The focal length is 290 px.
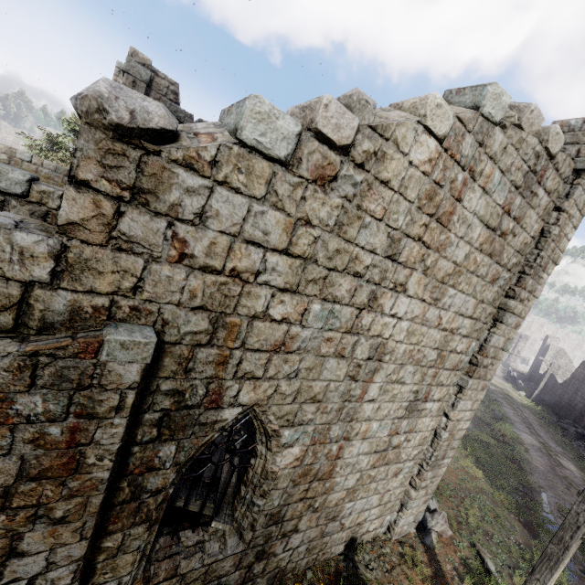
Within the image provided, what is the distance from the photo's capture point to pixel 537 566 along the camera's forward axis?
5.84m

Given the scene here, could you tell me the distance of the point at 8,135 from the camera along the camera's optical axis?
68.6 meters

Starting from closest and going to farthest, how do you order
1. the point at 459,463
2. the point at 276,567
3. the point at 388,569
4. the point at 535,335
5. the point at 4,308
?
the point at 4,308
the point at 276,567
the point at 388,569
the point at 459,463
the point at 535,335

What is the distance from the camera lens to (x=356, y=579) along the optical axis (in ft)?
23.7

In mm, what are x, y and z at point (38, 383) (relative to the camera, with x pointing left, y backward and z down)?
(2217, -2557, 795)

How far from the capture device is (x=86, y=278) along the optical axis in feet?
9.03

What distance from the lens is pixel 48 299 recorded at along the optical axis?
2.65m

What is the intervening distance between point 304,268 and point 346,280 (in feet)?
2.84

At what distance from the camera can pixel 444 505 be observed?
10.8m

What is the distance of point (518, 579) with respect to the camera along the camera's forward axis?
879cm

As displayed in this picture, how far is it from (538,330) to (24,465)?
94.6 meters

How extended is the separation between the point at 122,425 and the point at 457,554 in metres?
11.1

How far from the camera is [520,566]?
9.35 m

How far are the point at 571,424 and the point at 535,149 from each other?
3188 cm

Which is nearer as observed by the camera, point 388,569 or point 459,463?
point 388,569

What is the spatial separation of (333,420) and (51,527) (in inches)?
168

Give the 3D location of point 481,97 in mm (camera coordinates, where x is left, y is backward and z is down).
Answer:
(-3068, -4754, -3172)

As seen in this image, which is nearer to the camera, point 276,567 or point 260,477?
point 260,477

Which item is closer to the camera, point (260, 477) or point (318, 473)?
point (260, 477)

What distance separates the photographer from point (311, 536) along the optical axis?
6.79 meters

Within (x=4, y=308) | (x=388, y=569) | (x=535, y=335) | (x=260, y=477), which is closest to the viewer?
(x=4, y=308)

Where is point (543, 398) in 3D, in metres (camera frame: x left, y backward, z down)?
(-29.67, -34.59, 12.49)

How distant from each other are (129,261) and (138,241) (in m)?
0.22
